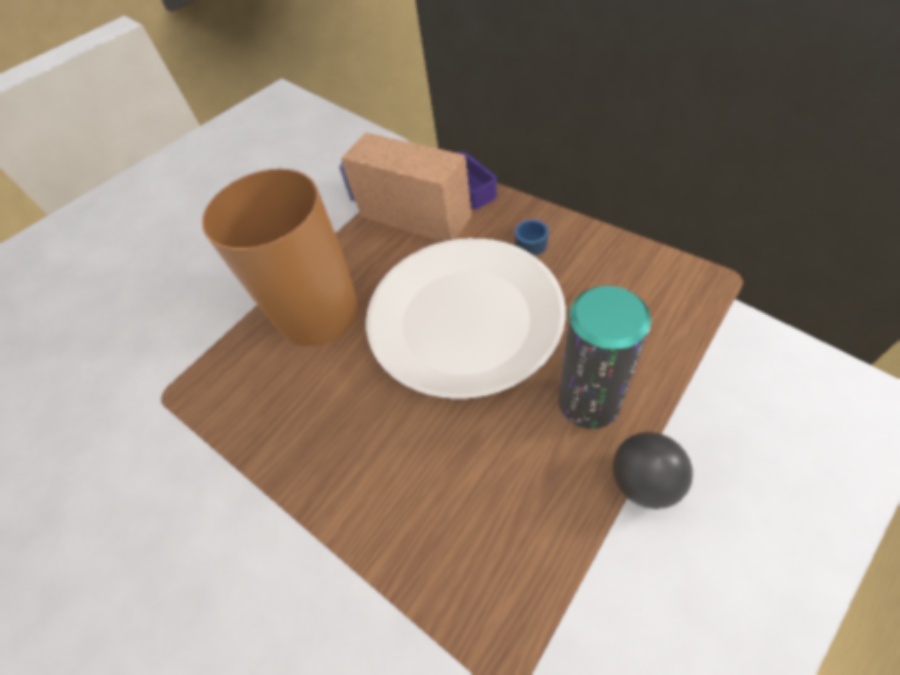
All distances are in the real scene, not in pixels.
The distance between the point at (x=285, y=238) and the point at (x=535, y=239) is 279 mm.
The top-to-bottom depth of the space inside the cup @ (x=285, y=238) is 144 mm.
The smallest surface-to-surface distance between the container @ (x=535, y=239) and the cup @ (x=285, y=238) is 182 mm.
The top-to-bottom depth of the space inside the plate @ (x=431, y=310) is 16 mm.
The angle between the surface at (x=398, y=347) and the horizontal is 27 degrees.
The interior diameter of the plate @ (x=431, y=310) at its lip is 187 mm.
